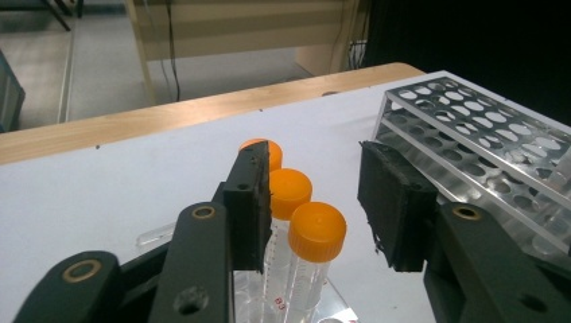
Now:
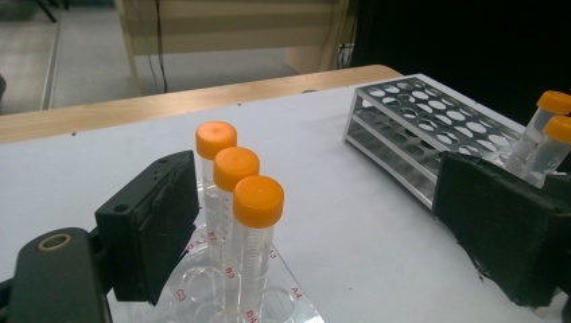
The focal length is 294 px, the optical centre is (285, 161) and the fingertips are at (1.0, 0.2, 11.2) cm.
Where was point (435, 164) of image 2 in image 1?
[476, 170]
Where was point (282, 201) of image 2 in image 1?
[343, 232]
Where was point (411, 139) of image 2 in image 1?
[447, 143]
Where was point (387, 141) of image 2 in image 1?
[420, 146]
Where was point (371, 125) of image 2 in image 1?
[402, 129]
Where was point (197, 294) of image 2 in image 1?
out of view
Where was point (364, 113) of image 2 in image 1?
[393, 116]
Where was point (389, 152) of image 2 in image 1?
[419, 155]
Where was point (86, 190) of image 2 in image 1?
[114, 206]
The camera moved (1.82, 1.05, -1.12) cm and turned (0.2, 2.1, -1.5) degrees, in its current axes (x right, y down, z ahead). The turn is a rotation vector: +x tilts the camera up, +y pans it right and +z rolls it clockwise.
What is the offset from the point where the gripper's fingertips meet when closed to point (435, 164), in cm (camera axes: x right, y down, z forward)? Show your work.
Match in image 1: (476, 170)
Lens distortion: small
Without the rotation = (476, 170) rotated by (-0.2, -2.1, 1.5) degrees = (461, 176)
Shift in x = 461 - 435 = 26 px
Pixels from centre = 461 - 285 = 176 px
Depth = (focal length * move right - pixels from centre * move ahead) / shift = (294 * 1.82 - 176 * (-1.12)) / 26 = (535.08 - (-197.12)) / 26 = 732.2 / 26 = 28.2 cm
Right of the camera = (x - centre x) * depth / focal length = (435 - 285) * 28.2 / 294 = 14.4 cm
Down from the camera = (y - centre y) * depth / focal length = (164 - 161) * 28.2 / 294 = 0.3 cm
From the fingertips = (right, down, depth) - fingertips = (14.4, 0.3, 28.2) - (1.0, 0.2, 11.2) = (13.4, 0.1, 17.0) cm
Between the fingers? no
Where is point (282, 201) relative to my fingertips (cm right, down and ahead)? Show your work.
Match in image 1: (343, 232)
Lens distortion: small
Without the rotation = (343, 232) rotated by (-0.2, -2.1, 1.5) degrees = (330, 234)
Shift in x = 330 - 282 = 48 px
Pixels from centre = 330 - 285 = 45 px
Depth = (focal length * move right - pixels from centre * move ahead) / shift = (294 * 1.82 - 45 * (-1.12)) / 48 = (535.08 - (-50.4)) / 48 = 585.48 / 48 = 12.2 cm
Right of the camera = (x - centre x) * depth / focal length = (282 - 285) * 12.2 / 294 = -0.1 cm
Down from the camera = (y - centre y) * depth / focal length = (201 - 161) * 12.2 / 294 = 1.7 cm
From the fingertips = (right, down, depth) - fingertips = (-0.1, 1.7, 12.2) - (1.0, 0.2, 11.2) = (-1.1, 1.5, 1.0) cm
Between the fingers? maybe
